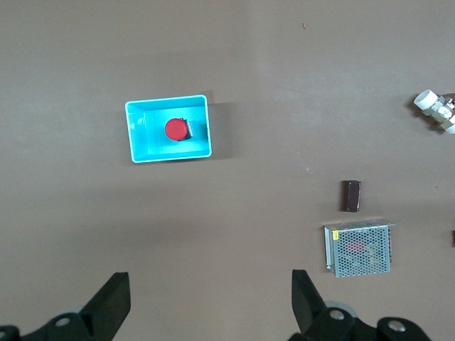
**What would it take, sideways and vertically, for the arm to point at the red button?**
left: 83 millimeters and up: 113 millimeters

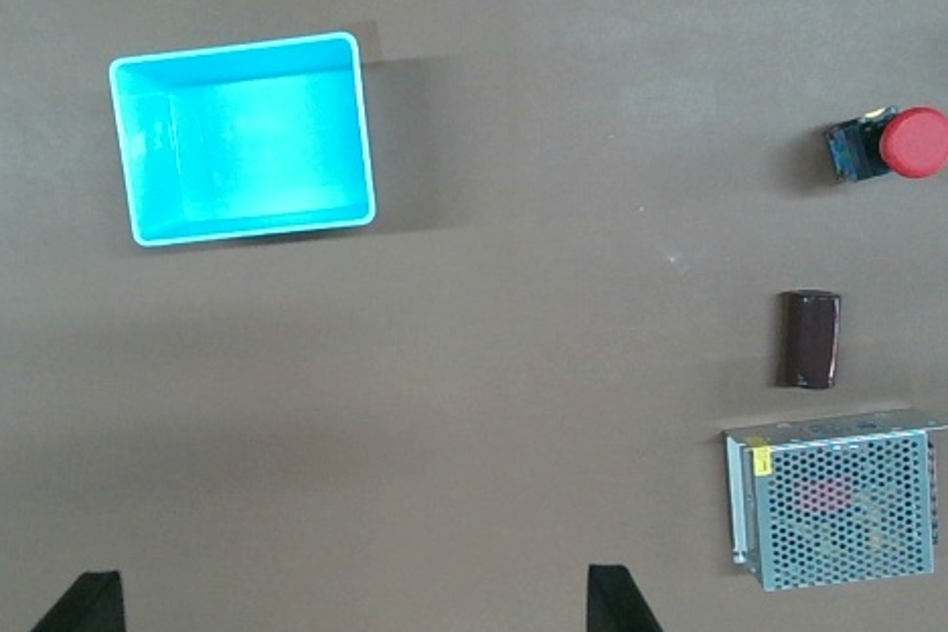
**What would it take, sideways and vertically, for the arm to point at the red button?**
right: 290 millimeters and up: 119 millimeters

